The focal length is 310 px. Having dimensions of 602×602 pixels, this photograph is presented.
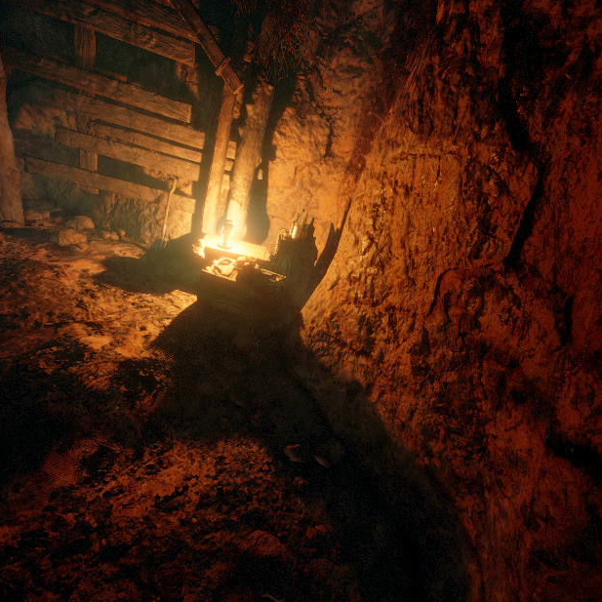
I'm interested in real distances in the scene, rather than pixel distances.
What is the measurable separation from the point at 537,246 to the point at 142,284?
170 inches

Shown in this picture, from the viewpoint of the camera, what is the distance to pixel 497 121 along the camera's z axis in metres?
1.66

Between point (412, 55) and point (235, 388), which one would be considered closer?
point (235, 388)

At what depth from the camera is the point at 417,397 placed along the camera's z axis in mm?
2318

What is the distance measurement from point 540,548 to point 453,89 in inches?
97.9

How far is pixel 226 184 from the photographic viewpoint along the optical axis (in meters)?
5.10

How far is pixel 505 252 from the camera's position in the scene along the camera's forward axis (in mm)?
1643

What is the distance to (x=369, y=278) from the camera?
302cm

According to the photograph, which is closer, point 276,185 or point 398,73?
point 398,73

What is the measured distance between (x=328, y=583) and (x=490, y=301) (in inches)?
84.7

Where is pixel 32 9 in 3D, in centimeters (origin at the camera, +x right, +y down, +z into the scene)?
(-335, -364, 386)

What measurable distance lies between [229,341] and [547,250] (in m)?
3.24

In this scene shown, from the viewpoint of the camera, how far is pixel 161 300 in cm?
410

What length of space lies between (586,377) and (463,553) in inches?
63.1

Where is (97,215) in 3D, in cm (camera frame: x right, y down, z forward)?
(-371, -156, 566)

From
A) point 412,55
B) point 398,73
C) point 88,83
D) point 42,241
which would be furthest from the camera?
point 42,241

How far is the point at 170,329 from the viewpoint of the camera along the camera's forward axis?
358 centimetres

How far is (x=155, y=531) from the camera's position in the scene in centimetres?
216

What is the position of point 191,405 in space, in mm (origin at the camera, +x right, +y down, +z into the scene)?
(-1060, 1010, 3041)

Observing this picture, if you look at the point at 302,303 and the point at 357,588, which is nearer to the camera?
the point at 357,588

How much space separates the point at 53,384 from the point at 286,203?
4521mm

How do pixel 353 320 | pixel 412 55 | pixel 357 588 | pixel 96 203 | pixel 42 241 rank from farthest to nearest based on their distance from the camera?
pixel 96 203 > pixel 42 241 > pixel 412 55 > pixel 353 320 > pixel 357 588

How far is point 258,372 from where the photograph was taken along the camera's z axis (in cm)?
358
